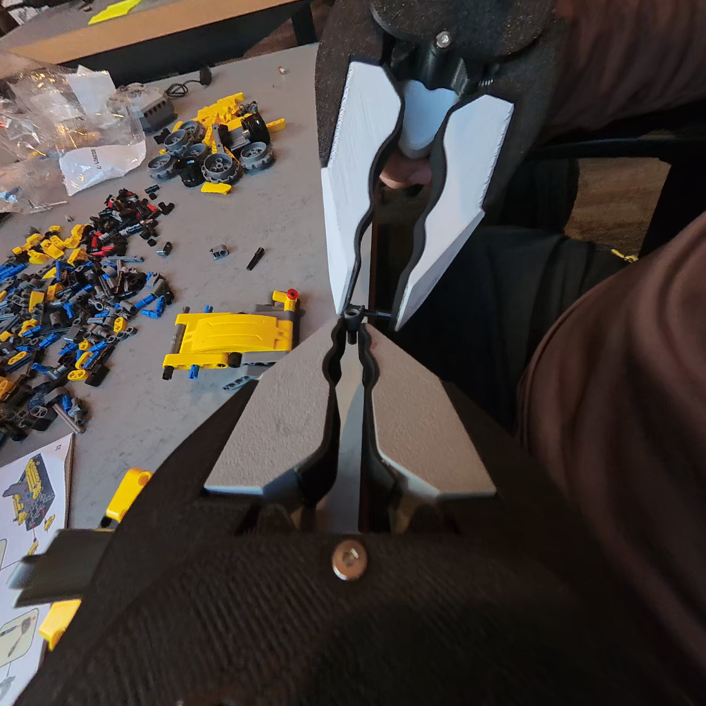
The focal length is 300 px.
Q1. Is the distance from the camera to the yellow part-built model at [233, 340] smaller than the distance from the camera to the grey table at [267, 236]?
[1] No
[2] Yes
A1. 2

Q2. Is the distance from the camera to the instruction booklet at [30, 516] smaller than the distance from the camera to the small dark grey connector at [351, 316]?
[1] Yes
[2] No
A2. 2

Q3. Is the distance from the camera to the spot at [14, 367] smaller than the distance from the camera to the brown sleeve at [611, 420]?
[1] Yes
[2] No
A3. 2

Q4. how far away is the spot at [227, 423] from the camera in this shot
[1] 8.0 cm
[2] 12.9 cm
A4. 1

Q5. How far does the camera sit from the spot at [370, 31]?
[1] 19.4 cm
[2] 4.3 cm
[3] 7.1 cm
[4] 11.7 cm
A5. 4

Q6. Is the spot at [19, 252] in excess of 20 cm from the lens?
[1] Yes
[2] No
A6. 1

